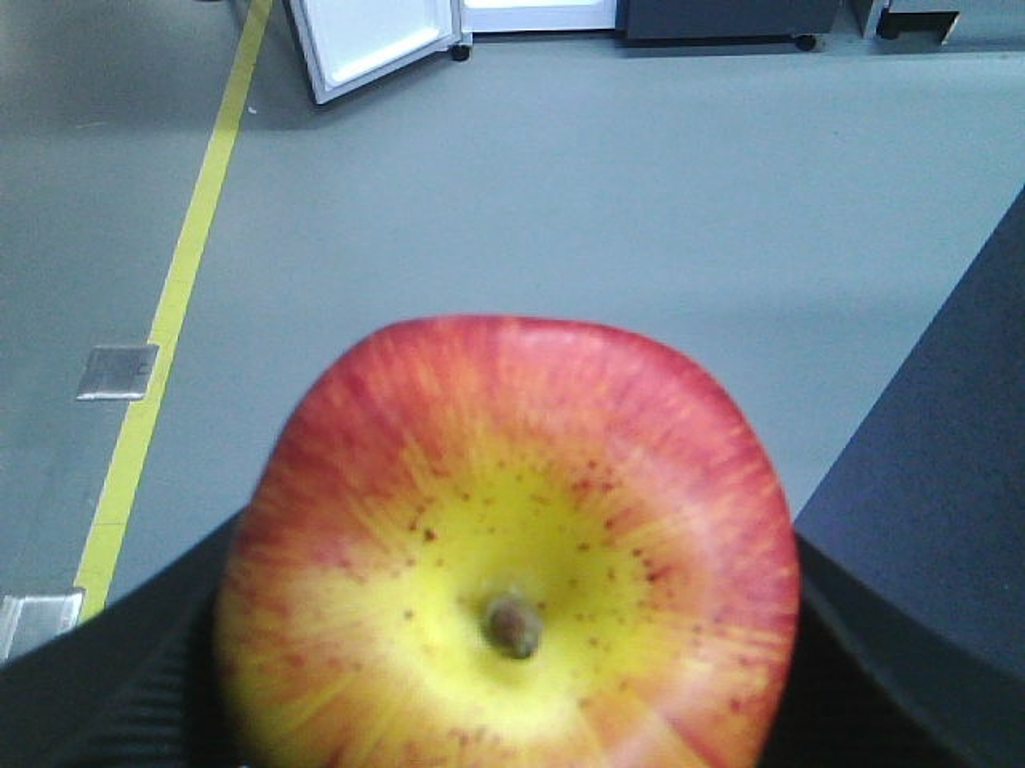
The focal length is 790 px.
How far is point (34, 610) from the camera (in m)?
1.170
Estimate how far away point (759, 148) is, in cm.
168.9
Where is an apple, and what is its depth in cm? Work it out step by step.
Pixel: (514, 552)
Opposite edges: (234, 541), (793, 541)
Size in the image = 793 - 234 = 559 px
True size: about 6.3 cm
Distance from the camera = focal length * true size / size in the image = 790 * 6.3 / 559 = 8.9 cm
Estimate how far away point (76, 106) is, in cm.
184.4
